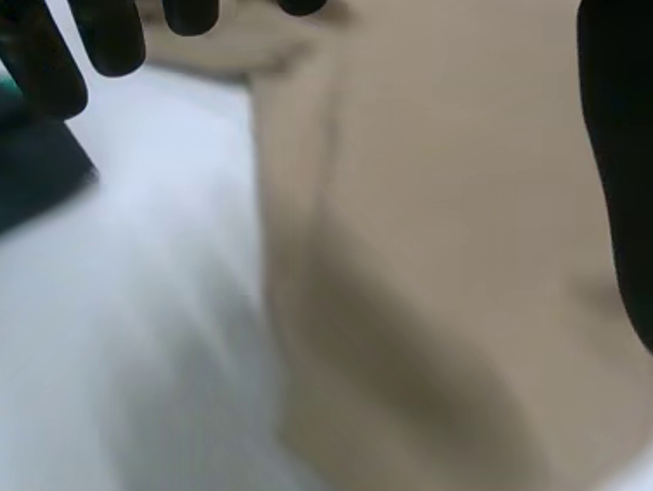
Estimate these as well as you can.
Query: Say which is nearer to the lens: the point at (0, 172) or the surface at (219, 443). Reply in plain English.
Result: Between the point at (0, 172) and the surface at (219, 443), the lens is nearest to the surface at (219, 443).
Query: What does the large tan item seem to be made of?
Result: Fabric, most likely
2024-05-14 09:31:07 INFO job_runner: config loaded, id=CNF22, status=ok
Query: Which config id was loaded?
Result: The loaded config id was CNF22.
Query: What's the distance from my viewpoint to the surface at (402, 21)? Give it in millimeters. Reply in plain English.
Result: In this image, the depth of the surface at (402, 21) is roughly 366 mm.
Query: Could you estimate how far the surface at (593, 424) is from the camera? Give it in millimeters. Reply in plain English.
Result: In camera coordinates, the surface at (593, 424) has a depth of 211 mm.
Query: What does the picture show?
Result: A blurry close-up of creased tan material, probably cloth, over a white surface, with black gripper parts at the edges.
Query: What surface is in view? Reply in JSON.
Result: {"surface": "plain white surface"}
